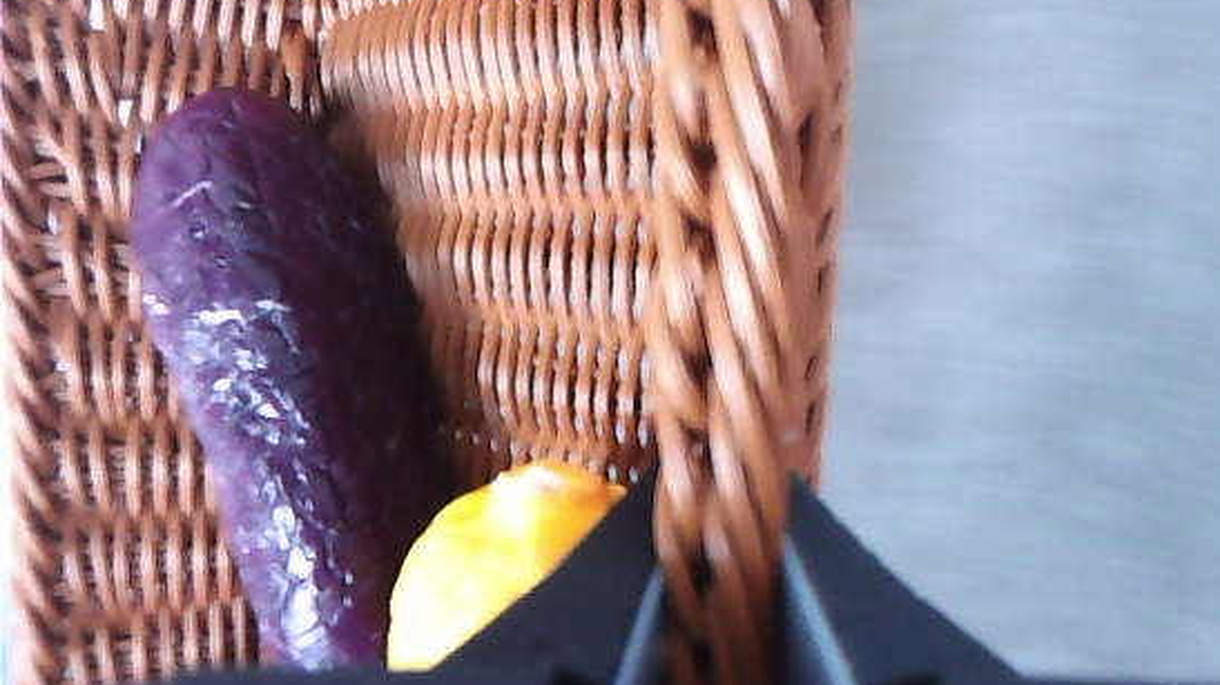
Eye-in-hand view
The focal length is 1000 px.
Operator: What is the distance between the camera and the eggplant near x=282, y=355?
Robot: 18.6cm
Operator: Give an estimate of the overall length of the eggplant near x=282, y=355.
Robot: 10.7cm
